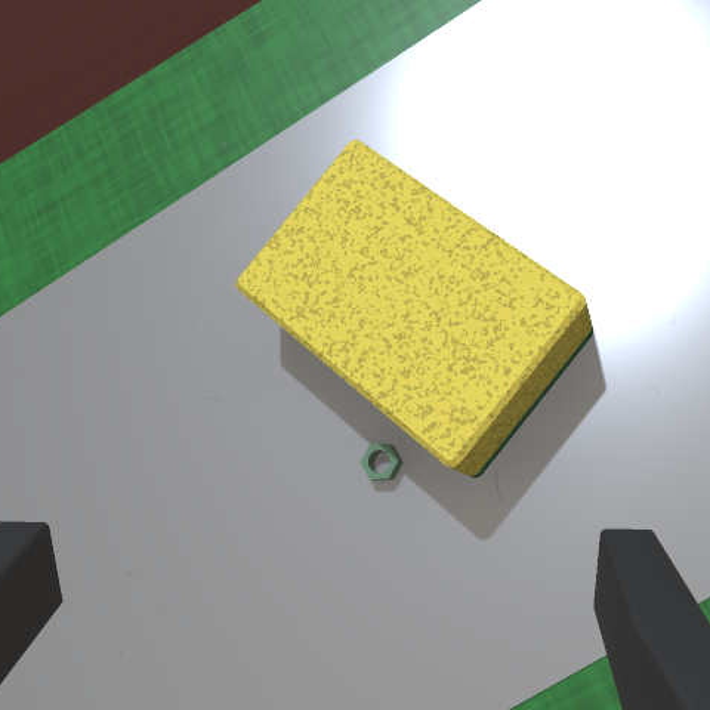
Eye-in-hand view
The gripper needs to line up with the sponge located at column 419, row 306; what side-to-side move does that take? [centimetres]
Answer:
Right: 0.8 centimeters.
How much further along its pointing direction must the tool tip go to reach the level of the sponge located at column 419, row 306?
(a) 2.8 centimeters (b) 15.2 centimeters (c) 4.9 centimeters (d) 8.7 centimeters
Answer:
b
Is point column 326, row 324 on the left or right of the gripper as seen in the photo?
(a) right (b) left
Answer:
b
